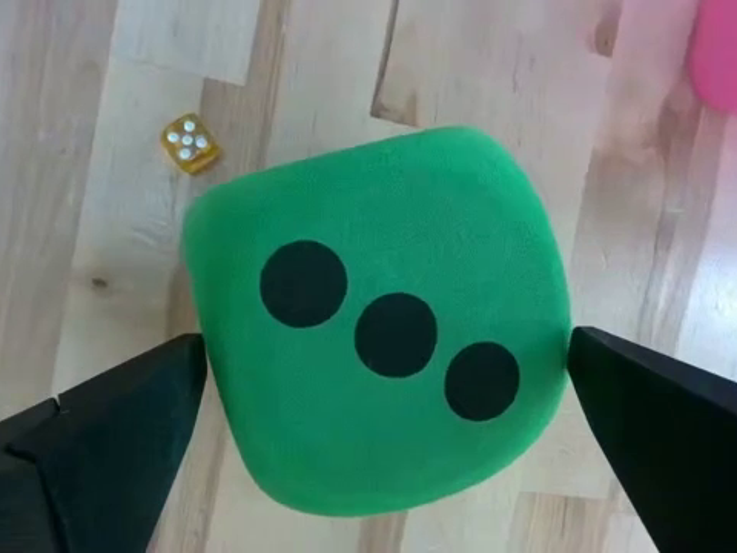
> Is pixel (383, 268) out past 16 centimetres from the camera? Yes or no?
No.
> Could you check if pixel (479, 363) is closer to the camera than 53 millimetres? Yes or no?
No.
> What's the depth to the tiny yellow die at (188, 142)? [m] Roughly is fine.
0.15 metres.
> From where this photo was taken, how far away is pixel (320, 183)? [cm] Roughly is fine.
10 centimetres.
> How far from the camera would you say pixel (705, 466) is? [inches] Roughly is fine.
3 inches.
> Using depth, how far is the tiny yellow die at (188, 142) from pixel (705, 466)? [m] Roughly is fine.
0.15 metres.
